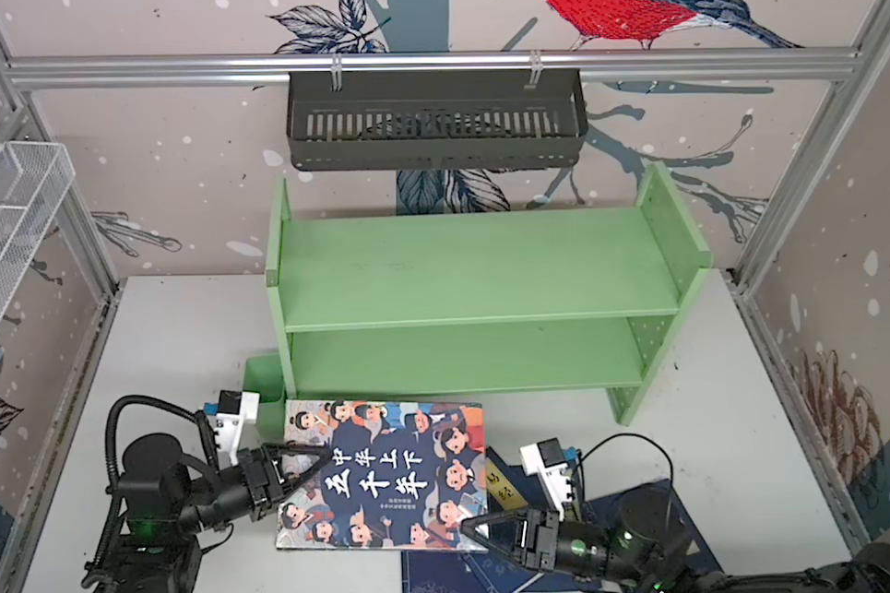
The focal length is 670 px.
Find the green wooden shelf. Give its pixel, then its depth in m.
(490, 302), 0.818 m
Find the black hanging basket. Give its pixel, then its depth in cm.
(338, 121), 95.0 cm
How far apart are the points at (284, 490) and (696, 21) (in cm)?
83.2
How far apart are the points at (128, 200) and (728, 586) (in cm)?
102.7
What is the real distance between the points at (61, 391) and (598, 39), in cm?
101.5
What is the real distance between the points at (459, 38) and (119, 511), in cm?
75.4
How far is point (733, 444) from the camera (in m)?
1.008
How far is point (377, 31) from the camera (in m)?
0.943
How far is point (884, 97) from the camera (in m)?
0.932
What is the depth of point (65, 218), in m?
1.127
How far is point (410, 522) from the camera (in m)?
0.751
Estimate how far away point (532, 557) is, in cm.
70.5
